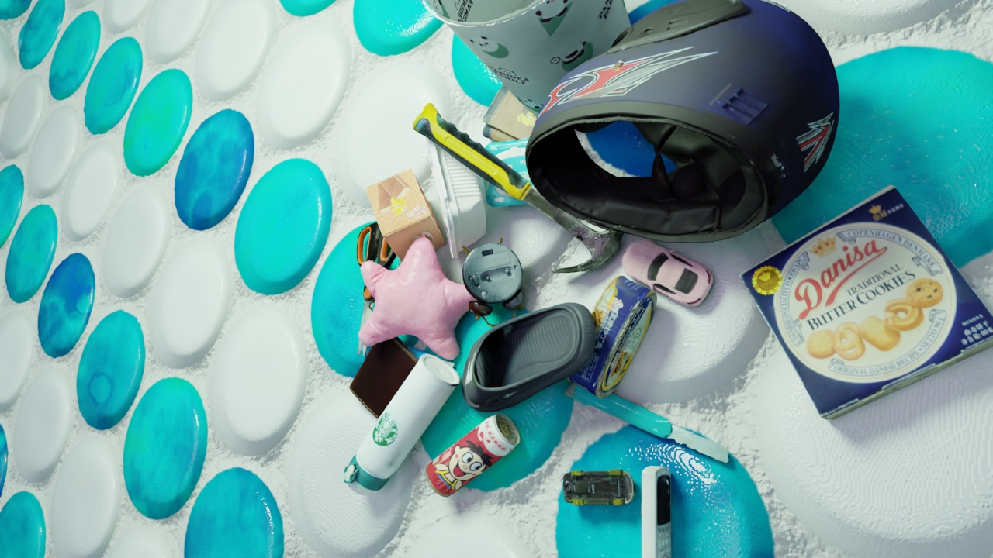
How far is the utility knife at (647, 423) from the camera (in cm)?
86.1
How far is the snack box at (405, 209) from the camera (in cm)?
107.8
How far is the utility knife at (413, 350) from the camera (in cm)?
108.8
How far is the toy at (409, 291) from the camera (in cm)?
103.9
